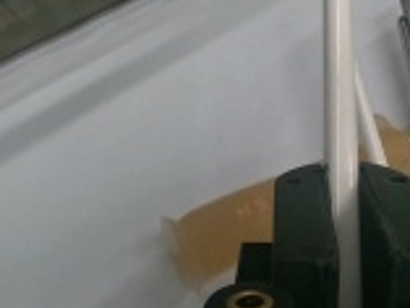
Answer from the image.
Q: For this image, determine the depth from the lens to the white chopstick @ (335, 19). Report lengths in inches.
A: Maybe 5.3 inches.
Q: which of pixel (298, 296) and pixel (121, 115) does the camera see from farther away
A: Pixel (121, 115), it's more distant.
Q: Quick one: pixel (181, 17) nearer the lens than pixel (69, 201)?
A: no
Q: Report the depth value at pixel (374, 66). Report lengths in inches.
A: Its depth is about 7.9 inches.
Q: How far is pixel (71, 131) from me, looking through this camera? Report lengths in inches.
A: It's 7.2 inches away.
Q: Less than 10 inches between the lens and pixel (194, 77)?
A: yes
